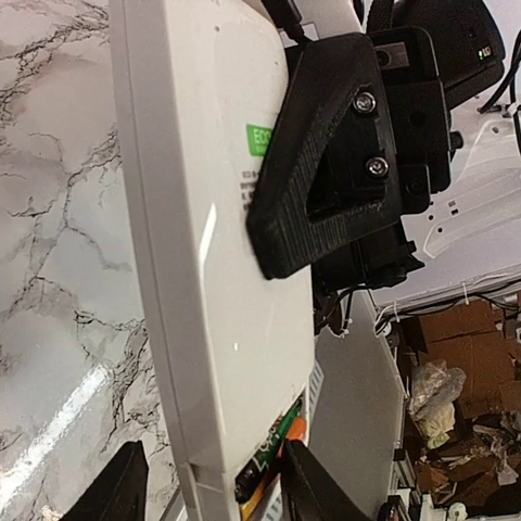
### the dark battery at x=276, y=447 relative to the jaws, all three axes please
Go 0.7 inches right, 0.3 inches up and 0.1 inches back.

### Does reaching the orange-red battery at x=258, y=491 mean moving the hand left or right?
Right, no doubt.

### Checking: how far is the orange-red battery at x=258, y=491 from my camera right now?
Depth: 3.2 inches.

